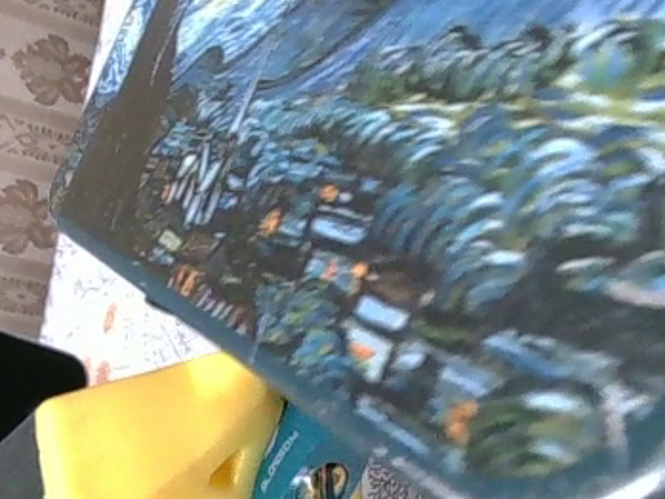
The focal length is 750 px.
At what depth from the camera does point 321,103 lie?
0.09 metres

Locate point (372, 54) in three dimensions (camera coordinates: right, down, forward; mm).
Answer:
(5, -23, 90)

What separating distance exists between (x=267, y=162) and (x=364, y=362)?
39mm

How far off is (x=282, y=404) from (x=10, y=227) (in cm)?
62.2

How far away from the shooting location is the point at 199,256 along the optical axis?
4.01 inches

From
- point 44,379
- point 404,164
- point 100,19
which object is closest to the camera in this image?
point 404,164

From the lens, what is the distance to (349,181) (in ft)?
0.27

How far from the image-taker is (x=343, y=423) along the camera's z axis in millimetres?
67

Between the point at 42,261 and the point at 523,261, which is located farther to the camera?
the point at 42,261

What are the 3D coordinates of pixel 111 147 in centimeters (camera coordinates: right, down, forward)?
(-4.6, -2.1, 15.4)

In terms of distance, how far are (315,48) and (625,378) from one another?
0.07 m

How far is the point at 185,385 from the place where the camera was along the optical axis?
11.4cm

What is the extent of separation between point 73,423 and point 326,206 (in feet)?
0.19

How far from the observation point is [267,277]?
8.6 centimetres

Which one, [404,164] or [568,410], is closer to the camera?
[568,410]

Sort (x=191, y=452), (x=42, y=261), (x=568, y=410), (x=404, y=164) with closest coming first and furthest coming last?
(x=568, y=410), (x=404, y=164), (x=191, y=452), (x=42, y=261)

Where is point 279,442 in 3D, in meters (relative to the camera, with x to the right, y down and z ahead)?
(-0.008, 0.029, 0.109)

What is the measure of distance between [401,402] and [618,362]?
0.064ft

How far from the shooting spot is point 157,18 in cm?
16.5

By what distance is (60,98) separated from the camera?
69.8 centimetres

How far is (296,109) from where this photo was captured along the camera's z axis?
9.9cm

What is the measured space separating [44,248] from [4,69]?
0.545 feet
